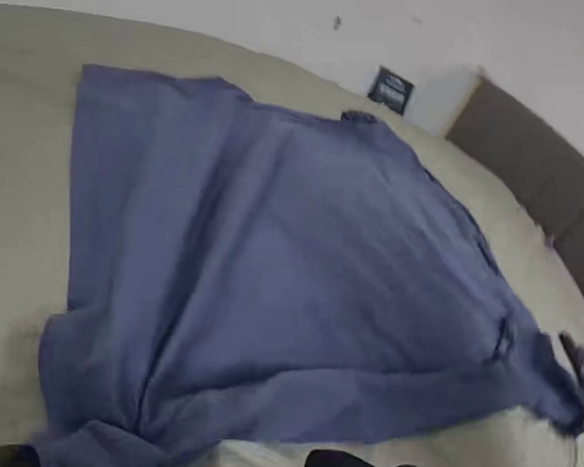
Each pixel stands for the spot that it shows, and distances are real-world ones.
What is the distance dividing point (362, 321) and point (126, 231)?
0.627ft

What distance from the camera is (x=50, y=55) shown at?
40.2cm

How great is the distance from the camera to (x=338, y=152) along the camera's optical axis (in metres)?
0.486

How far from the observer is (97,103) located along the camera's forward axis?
1.070 feet

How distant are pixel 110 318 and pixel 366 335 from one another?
0.626ft

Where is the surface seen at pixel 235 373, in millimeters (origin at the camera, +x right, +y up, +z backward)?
(-31, -80, -203)

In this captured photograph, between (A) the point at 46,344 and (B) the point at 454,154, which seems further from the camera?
(B) the point at 454,154

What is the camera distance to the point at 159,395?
16.8cm

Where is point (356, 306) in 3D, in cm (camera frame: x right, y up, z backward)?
(5.4, -5.7, -29.9)

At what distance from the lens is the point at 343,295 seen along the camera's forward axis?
0.300m

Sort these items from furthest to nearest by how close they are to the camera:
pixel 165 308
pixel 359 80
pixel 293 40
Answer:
pixel 359 80 → pixel 293 40 → pixel 165 308

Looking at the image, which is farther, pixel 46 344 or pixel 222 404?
pixel 222 404

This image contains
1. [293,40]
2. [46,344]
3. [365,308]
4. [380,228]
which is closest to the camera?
[46,344]

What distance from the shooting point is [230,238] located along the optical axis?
10.68 inches

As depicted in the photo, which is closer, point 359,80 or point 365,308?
point 365,308

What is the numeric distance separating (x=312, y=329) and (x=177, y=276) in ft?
0.333

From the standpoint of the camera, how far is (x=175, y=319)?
0.205m

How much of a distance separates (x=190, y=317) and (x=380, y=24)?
1268 millimetres

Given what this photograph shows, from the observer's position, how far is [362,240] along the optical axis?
0.369 metres

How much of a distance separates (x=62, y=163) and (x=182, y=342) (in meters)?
0.173

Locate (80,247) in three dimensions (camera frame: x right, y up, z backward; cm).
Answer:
(-12.8, -0.6, -20.2)

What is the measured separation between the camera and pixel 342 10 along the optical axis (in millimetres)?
1088

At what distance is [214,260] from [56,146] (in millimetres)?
166
